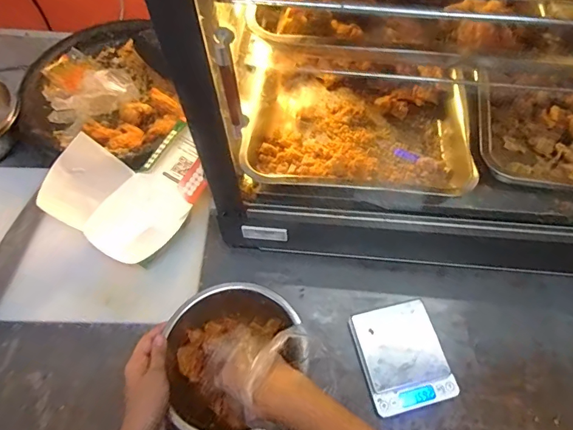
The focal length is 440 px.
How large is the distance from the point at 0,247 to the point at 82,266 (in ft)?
0.445

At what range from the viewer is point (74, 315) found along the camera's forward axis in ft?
2.063

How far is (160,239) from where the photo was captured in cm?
62.5

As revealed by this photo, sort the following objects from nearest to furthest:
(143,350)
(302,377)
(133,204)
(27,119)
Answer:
(302,377)
(143,350)
(133,204)
(27,119)

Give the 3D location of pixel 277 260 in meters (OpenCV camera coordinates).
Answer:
(-0.013, 0.067, 0.670)

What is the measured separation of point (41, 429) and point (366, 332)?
414mm

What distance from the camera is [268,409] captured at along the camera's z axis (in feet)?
1.394

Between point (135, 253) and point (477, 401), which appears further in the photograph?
point (135, 253)

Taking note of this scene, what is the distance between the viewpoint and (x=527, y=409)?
0.545 m

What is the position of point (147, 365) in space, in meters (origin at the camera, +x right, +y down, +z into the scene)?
(-0.150, 0.162, 0.497)

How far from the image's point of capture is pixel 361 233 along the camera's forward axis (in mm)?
665

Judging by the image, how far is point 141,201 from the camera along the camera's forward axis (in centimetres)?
65.2

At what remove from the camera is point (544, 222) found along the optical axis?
20.32 inches

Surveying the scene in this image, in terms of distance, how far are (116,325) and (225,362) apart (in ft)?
0.776

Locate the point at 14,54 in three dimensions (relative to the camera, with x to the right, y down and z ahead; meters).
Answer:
(-0.601, -0.358, 0.985)

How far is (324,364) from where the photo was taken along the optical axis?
0.594 meters

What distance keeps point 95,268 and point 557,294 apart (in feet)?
2.134

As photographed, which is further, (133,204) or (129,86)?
(129,86)

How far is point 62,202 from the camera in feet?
2.001

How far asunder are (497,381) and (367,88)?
43.0cm

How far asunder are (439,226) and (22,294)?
1.883 feet

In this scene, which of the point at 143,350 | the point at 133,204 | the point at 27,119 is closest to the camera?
the point at 143,350

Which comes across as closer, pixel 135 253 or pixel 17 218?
pixel 135 253
